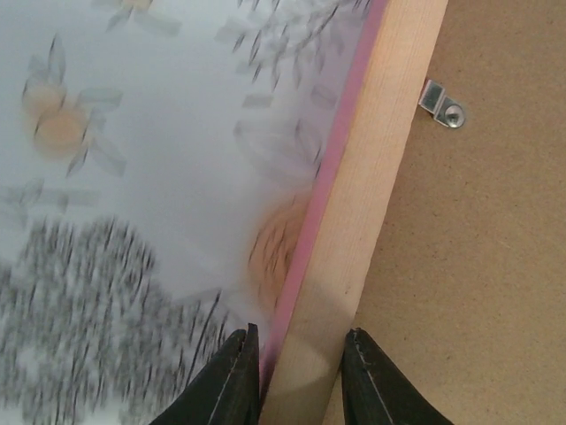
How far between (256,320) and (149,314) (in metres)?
0.029

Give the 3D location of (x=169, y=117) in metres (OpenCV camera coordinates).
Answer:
(-0.031, -0.026, 0.104)

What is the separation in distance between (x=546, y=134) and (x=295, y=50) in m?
0.081

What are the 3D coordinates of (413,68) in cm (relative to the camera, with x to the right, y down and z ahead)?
(3.4, -3.8, 9.9)

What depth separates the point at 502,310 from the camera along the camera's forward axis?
0.375 feet

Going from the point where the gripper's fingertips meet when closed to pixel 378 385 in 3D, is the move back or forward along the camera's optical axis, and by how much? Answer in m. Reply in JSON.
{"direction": "back", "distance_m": 0.032}

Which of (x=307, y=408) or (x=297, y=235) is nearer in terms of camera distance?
(x=307, y=408)

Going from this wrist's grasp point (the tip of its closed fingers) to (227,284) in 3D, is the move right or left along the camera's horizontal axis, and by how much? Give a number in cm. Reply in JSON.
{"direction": "left", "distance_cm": 2.0}

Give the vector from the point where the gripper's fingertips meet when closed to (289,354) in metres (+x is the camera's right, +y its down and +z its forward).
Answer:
(-0.003, -0.002, -0.009)

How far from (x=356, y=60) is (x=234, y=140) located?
4.1 centimetres

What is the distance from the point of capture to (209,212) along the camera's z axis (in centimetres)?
10.6

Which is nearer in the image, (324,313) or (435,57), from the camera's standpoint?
(324,313)

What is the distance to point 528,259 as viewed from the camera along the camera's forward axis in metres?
0.115

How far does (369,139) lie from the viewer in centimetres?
9.5

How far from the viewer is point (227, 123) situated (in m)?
0.106

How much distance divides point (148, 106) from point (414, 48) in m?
0.072

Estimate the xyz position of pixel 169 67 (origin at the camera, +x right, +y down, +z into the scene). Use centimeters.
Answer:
(-3.1, -3.9, 10.4)

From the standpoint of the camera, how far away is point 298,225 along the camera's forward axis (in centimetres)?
10.9

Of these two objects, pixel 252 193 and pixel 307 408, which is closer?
pixel 307 408

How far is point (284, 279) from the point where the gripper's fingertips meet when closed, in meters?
0.021

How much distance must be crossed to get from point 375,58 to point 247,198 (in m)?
0.050

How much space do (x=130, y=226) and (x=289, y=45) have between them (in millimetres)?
67

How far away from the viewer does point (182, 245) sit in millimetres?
105

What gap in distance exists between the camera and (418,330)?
4.36 inches

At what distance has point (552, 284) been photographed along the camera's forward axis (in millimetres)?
116
